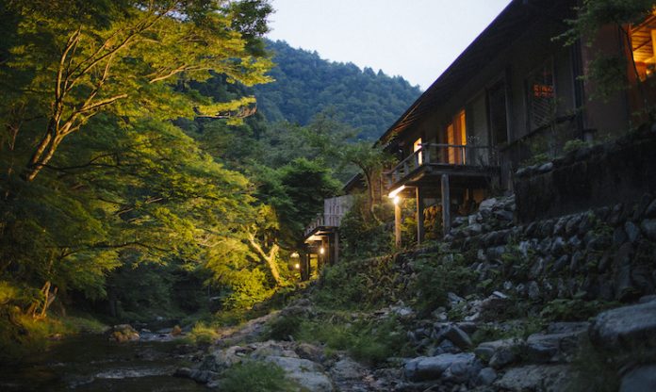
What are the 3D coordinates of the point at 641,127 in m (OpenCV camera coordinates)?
(4.40, -0.96, 7.05)

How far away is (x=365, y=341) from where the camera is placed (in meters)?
9.90

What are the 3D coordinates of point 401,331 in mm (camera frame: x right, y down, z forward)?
(1420, 2629, 9758)

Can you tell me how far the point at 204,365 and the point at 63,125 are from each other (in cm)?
594

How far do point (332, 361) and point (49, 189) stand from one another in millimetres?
6203

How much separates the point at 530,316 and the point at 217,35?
8.14 meters

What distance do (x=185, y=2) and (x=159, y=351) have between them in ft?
38.3

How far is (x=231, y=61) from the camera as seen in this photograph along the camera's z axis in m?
12.1

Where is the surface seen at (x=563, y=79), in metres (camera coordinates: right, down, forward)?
(6.02, -2.98, 12.86)

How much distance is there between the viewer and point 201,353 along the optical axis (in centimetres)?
1502

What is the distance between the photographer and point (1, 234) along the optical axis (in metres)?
9.75

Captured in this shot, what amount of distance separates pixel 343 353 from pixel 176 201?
5.79 metres

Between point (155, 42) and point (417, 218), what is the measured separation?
35.0 ft

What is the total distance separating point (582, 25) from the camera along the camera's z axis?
307 inches

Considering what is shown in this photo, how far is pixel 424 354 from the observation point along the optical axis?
8375mm

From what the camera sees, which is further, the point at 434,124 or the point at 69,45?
the point at 434,124

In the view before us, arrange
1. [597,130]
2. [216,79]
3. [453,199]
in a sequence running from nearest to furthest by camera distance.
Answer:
[597,130] → [453,199] → [216,79]

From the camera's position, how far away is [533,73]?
1413 cm

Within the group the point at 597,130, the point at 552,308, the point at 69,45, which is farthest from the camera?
the point at 597,130

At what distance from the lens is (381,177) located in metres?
22.0

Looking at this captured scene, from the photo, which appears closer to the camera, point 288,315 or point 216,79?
point 288,315

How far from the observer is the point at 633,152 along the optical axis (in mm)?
7094
